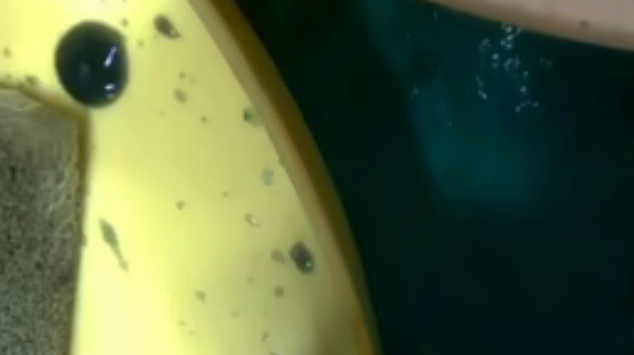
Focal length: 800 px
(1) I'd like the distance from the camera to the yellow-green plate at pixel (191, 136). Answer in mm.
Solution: About 96 millimeters from the camera.
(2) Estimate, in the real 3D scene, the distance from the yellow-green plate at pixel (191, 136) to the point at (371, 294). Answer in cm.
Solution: I get 2.9 centimeters.
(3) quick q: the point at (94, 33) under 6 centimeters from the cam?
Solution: No
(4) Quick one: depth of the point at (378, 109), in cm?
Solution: 9.1 centimeters from the camera.
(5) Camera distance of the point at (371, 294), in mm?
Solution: It's 98 millimeters away.
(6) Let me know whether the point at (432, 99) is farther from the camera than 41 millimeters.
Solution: Yes
